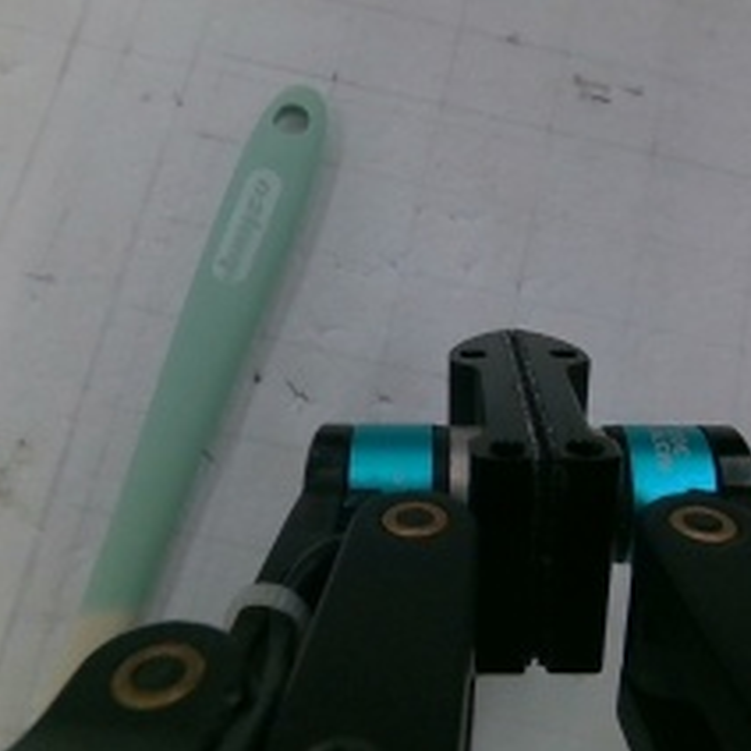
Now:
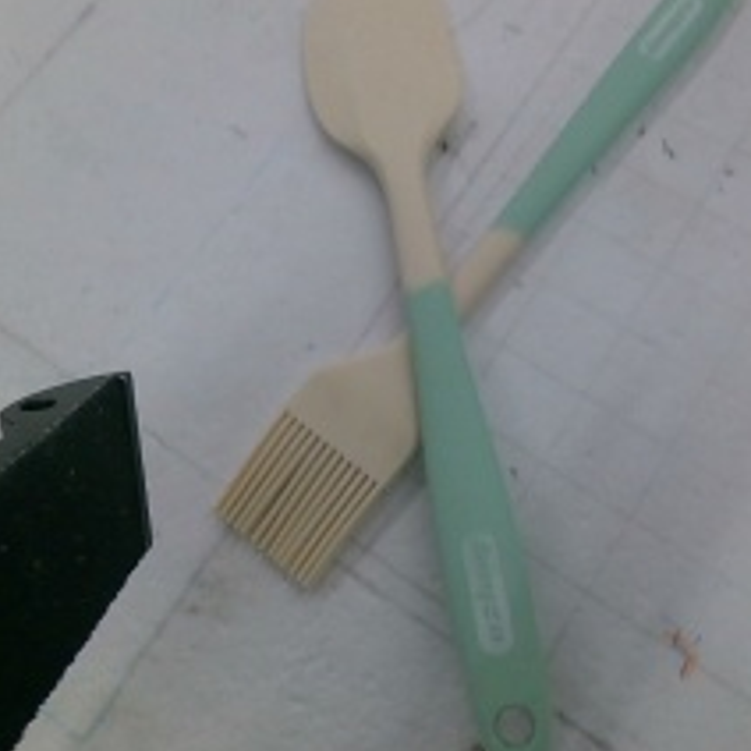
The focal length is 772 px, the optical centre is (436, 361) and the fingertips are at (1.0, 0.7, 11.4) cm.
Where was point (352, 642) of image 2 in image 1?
out of view
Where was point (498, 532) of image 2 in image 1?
out of view
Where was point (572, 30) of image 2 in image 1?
[123, 255]
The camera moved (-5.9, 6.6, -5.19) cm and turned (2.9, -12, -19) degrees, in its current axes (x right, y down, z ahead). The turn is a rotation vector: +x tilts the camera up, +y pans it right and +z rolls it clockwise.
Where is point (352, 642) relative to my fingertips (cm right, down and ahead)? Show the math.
In image 1: out of view, so can't triangulate
Depth by eye: about 17.5 cm
Right of the camera = (x - centre x) * depth / focal length = (352 - 436) * 17.5 / 772 = -1.9 cm
Down from the camera = (y - centre y) * depth / focal length = (642 - 361) * 17.5 / 772 = 6.4 cm
Offset = (right, down, depth) - fingertips = (-1.9, 6.4, 17.5) - (1.0, 0.7, 11.4) = (-2.9, 5.7, 6.1) cm
Is that point where the fingertips would close? no
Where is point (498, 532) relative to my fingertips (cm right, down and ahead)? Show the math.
In image 1: out of view, so can't triangulate
Depth by eye: about 16.9 cm
Right of the camera = (x - centre x) * depth / focal length = (498 - 436) * 16.9 / 772 = 1.4 cm
Down from the camera = (y - centre y) * depth / focal length = (532 - 361) * 16.9 / 772 = 3.7 cm
Offset = (right, down, depth) - fingertips = (1.4, 3.7, 16.9) - (1.0, 0.7, 11.4) = (0.4, 3.0, 5.5) cm
Is that point where the fingertips would close? no
